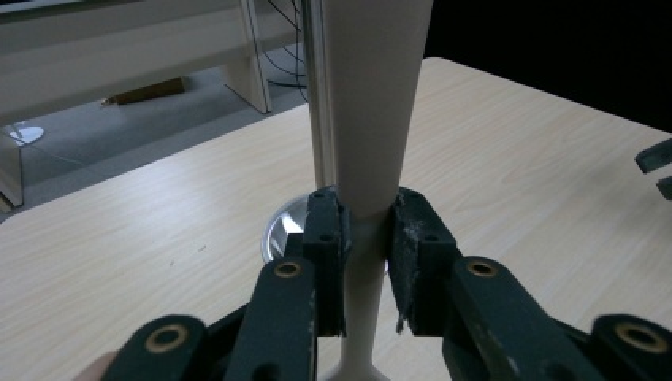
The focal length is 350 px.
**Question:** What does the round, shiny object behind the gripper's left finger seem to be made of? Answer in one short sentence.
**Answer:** It seems to be made of shiny metal.

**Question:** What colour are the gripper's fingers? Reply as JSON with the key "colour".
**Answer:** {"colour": "black"}

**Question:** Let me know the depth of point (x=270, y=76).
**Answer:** 70.6 in.

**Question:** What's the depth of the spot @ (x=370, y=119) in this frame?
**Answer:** Close to 2.9 in.

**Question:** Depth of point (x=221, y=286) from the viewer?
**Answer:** Approximately 12.9 in.

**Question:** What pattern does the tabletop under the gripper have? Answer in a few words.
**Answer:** Light wood grain

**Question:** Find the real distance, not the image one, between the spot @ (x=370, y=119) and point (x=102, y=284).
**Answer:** Straight line: 14.4 in.

